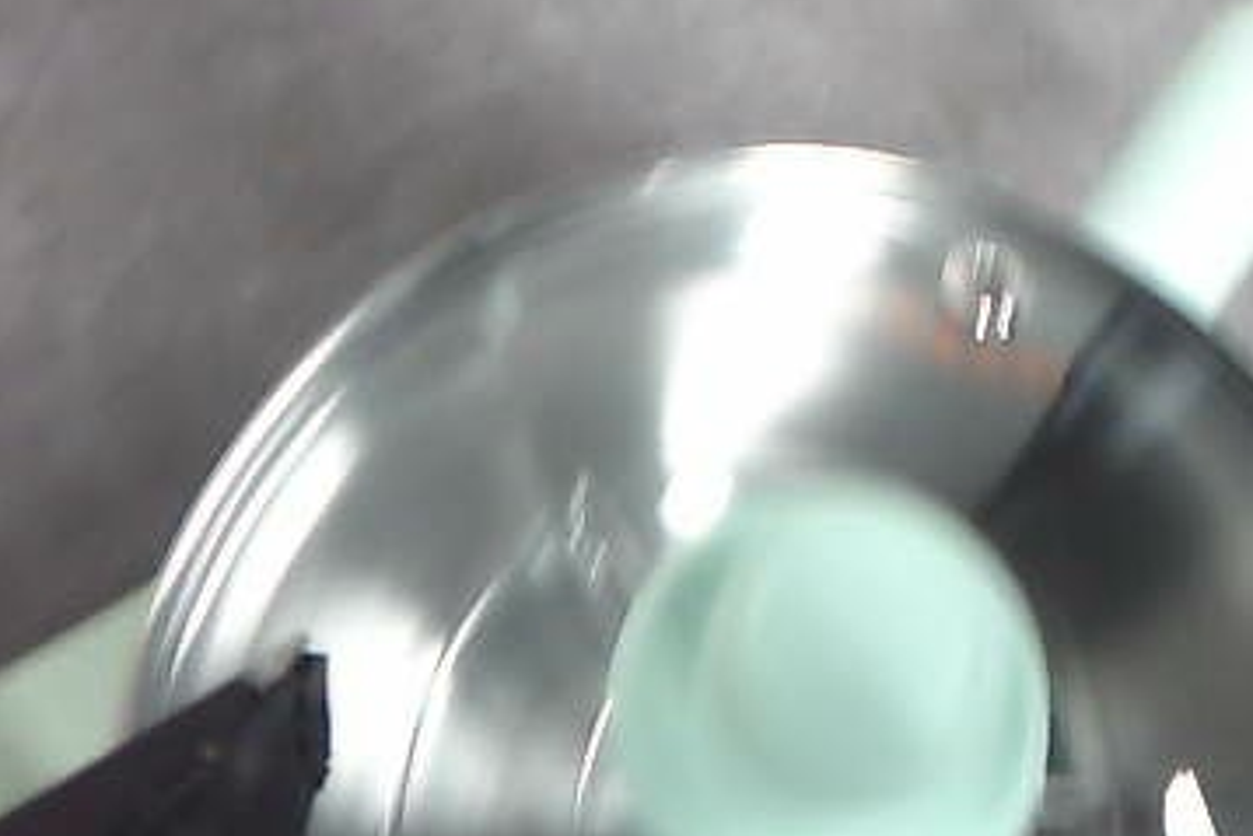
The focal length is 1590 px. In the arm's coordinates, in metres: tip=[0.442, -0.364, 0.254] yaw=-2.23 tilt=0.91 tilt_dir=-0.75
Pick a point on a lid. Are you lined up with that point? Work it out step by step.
Lid: pixel (561, 445)
Going straight down, the gripper lands at: (811, 833)
Gap right in the picture: about -0.033 m
Gap up in the picture: about 0.062 m
Picture right, in the arm's axes = (cos(yaw), sin(yaw)) = (cos(-2.23), sin(-2.23)) = (-0.612, -0.790)
Picture up, in the arm's axes = (-sin(yaw), cos(yaw)) = (0.790, -0.612)
Move = gap right * picture right + gap up * picture up = -0.033 * (-0.612, -0.790) + 0.062 * (0.790, -0.612) = (0.069, -0.012) m
New position = tip + move = (0.442, -0.364) + (0.069, -0.012) = (0.511, -0.376) m
Distance to move = sqrt(0.069^2 + (-0.012)^2) = 0.070 m
Lined up (within 0.02 m)? 0.070 >= 0.02, so no
